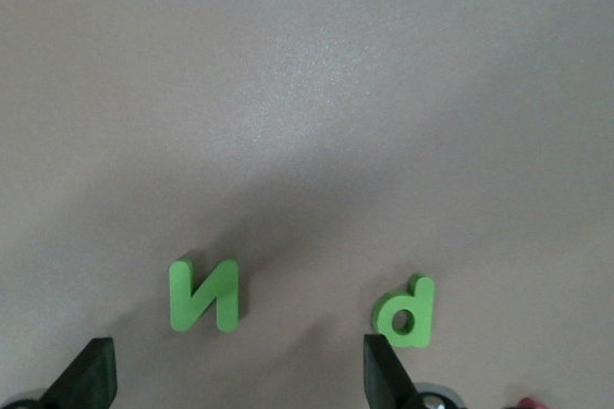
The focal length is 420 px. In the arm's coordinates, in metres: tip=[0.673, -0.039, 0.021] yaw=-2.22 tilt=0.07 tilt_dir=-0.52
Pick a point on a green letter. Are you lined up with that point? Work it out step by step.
Green letter: at (220, 287)
Spot straight below the gripper: (243, 317)
Gap right in the picture ≈ -0.011 m
Gap up in the picture ≈ 0.016 m
Picture right, in the arm's axes = (cos(yaw), sin(yaw)) = (cos(-2.22), sin(-2.22)) = (-0.605, -0.797)
Picture up, in the arm's axes = (-sin(yaw), cos(yaw)) = (0.797, -0.605)
Move = gap right × picture right + gap up × picture up = -0.011 × (-0.605, -0.797) + 0.016 × (0.797, -0.605) = (0.019, -0.001) m
Target = tip + move = (0.673, -0.039) + (0.019, -0.001) = (0.692, -0.040) m
Distance to move = √(0.019² + (-0.001)²) = 0.019 m
Lined up (within 0.02 m)? 0.019 < 0.02, so yes
